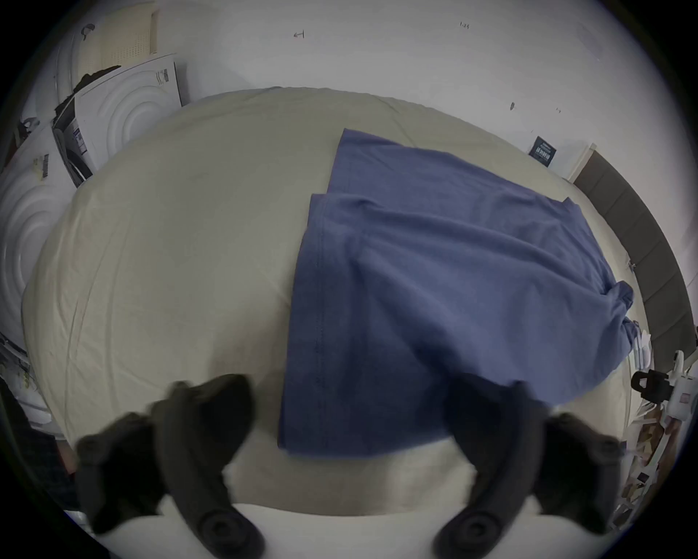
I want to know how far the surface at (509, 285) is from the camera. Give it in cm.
About 17.8 cm from the camera.
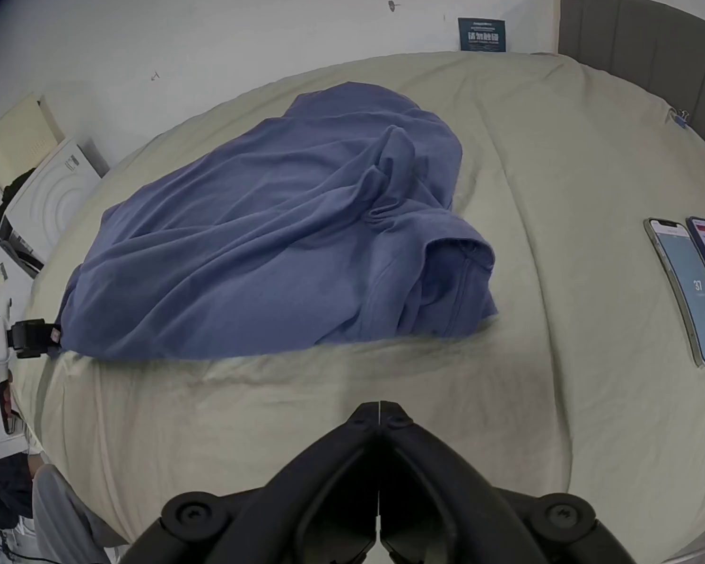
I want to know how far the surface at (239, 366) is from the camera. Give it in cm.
About 16.9 cm from the camera.
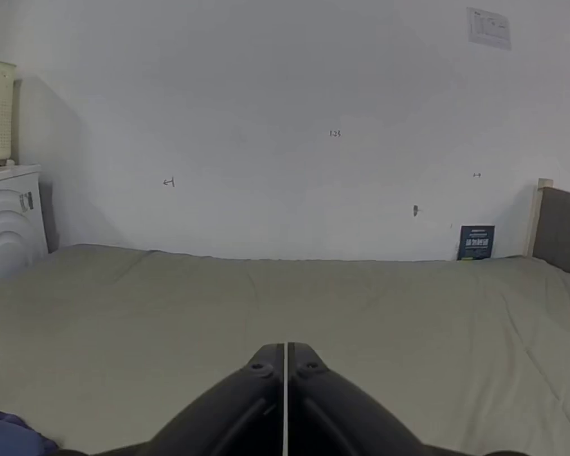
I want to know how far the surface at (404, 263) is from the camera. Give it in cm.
About 113.3 cm from the camera.
